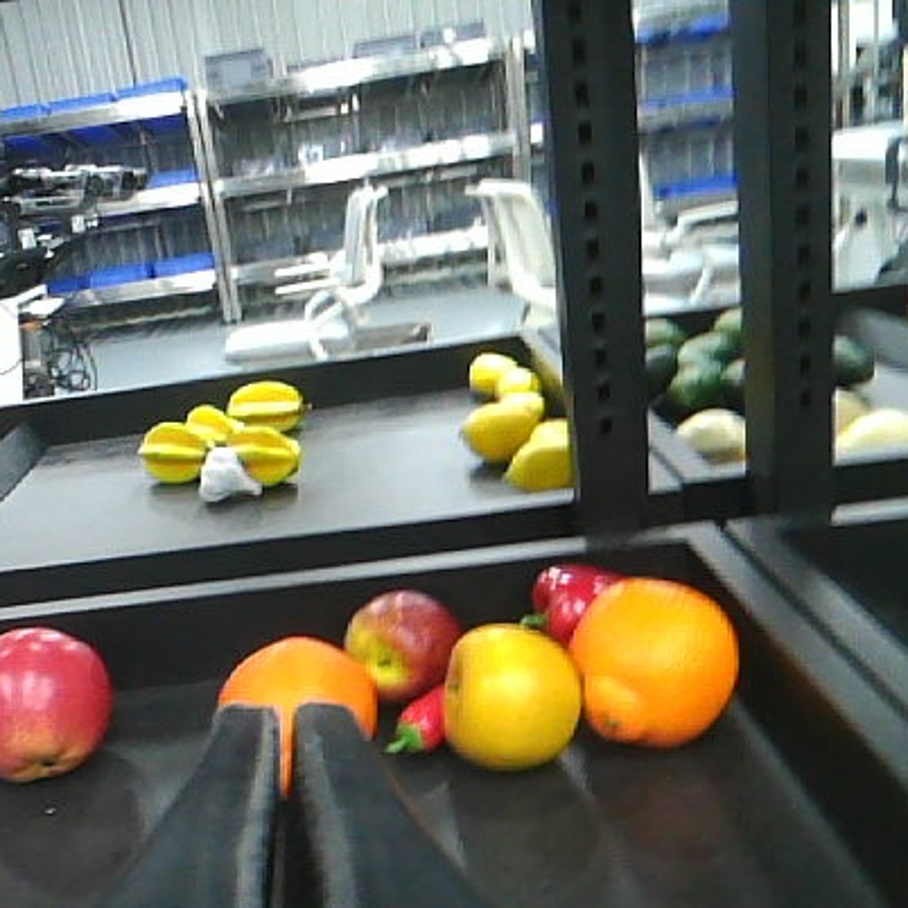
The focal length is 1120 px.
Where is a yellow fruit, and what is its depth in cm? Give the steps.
Position in the image: (516, 699)
Edges: (512, 624), (512, 769)
Size in the image = 769 - 624 = 145 px
Physical size ~ 8.4 cm
Depth = focal length * physical size / size in the image = 1120 * 8.4 / 145 = 64.9 cm
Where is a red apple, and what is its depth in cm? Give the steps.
Position in the image: (39, 687)
Edges: (36, 629), (36, 778)
Size in the image = 778 - 629 = 149 px
Physical size ~ 9.5 cm
Depth = focal length * physical size / size in the image = 1120 * 9.5 / 149 = 71.4 cm
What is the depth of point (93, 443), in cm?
163.8
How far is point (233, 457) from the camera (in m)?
1.263
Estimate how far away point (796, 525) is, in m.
0.786
